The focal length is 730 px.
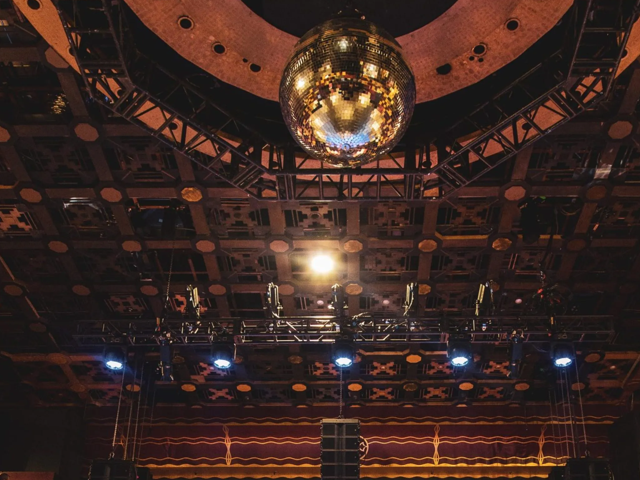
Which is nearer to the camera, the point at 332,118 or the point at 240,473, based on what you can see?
the point at 332,118

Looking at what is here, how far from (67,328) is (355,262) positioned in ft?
12.6

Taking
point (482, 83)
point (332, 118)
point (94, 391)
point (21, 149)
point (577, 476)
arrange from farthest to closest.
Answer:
point (94, 391) > point (577, 476) > point (21, 149) > point (482, 83) > point (332, 118)

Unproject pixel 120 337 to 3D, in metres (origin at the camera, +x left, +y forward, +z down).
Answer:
(2.47, 9.19, 1.22)

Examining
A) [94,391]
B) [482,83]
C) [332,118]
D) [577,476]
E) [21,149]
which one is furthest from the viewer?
[94,391]

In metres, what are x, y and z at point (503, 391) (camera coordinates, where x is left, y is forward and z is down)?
(-2.83, 11.13, 2.33)

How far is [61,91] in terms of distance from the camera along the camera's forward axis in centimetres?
727

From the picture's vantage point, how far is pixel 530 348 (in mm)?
10157

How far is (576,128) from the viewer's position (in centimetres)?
723

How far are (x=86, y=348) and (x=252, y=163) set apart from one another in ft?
16.3

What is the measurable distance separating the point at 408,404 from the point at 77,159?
634 cm

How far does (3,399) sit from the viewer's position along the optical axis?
1162 cm

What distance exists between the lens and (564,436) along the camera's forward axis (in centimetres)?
1104

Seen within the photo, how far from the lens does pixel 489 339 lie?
9406 mm

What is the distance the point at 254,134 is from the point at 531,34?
258cm

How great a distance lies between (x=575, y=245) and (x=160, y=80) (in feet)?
16.9

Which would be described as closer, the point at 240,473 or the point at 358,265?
the point at 358,265

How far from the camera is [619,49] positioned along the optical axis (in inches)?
216

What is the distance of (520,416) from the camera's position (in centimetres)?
1127

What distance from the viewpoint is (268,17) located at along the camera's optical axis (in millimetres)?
6274

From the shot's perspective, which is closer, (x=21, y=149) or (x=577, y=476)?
(x=21, y=149)

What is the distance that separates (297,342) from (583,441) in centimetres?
492

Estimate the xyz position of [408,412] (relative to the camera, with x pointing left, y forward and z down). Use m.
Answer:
(-1.39, 11.45, 2.71)
